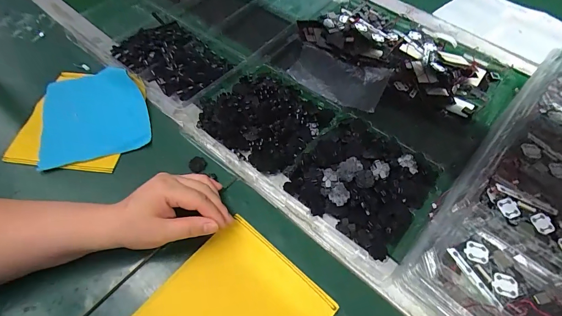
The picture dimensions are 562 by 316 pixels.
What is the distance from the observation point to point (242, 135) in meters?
0.43

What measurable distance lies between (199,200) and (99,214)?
10.6cm

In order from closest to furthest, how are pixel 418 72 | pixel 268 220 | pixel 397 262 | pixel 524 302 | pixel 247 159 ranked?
pixel 524 302 → pixel 397 262 → pixel 268 220 → pixel 247 159 → pixel 418 72

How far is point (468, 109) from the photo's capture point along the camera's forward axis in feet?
1.59

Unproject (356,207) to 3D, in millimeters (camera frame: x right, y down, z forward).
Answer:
(88, 58, 376)

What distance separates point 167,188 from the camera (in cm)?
32.7

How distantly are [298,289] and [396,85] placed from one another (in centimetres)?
33.2

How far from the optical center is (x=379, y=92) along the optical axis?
484mm

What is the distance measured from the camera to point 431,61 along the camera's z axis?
500 millimetres

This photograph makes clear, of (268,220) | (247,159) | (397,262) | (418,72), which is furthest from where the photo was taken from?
(418,72)

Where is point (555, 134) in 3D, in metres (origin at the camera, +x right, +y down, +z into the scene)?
(0.337, -0.029, 0.395)

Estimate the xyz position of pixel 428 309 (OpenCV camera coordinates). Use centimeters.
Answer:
(15.5, 15.9, 33.8)

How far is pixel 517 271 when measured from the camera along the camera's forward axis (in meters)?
0.31

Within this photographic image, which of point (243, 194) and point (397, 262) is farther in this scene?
point (243, 194)

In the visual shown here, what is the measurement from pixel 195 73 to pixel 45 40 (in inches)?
12.55

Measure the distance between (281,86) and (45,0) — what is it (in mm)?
508

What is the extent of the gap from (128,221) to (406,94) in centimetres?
41.2

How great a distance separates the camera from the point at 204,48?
0.55 metres

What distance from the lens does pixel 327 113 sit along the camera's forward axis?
46.6cm

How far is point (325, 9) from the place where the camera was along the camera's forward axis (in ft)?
2.05

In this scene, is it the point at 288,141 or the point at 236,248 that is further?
the point at 288,141

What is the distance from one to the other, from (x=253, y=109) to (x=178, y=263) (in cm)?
21.2

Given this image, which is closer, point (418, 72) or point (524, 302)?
point (524, 302)
